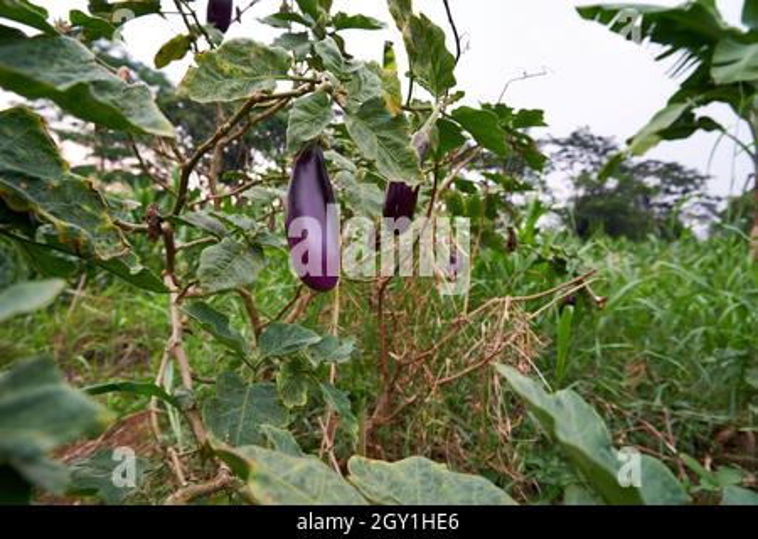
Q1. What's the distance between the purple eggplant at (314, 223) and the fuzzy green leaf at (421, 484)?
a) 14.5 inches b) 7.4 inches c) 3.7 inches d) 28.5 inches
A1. a

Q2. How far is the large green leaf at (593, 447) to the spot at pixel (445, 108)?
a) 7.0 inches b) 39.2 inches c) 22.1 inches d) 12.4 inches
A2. c

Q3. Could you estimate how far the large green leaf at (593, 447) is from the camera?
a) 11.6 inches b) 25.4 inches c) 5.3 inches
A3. b

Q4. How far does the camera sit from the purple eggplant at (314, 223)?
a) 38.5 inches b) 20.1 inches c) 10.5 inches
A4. a

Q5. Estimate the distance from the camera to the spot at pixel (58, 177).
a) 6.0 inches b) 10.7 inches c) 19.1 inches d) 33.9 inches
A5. d

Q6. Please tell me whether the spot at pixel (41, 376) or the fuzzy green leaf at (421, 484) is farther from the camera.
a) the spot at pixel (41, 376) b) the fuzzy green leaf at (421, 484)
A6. b

